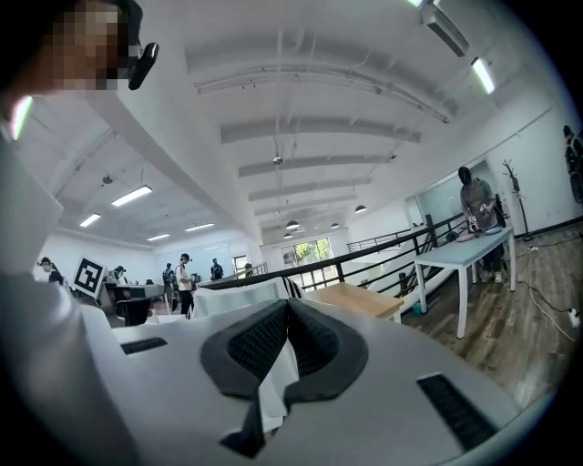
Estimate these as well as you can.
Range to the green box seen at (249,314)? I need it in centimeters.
I can't answer that: there isn't a green box in the photo.
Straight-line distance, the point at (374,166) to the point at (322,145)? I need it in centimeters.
My estimate is 274 cm.
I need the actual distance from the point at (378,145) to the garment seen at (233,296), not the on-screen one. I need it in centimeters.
~513 cm
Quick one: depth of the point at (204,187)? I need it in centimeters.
About 161 cm from the camera.
